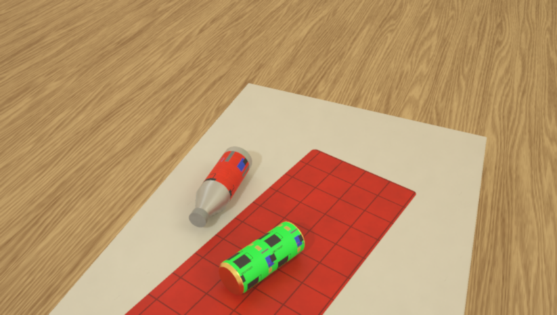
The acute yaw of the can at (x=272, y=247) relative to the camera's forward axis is 43 degrees.
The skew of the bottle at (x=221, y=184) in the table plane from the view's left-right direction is 71 degrees.
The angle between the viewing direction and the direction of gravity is 53 degrees.
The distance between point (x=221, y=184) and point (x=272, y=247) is 16.4 cm.
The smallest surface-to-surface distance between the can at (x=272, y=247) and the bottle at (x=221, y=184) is 8.7 cm.
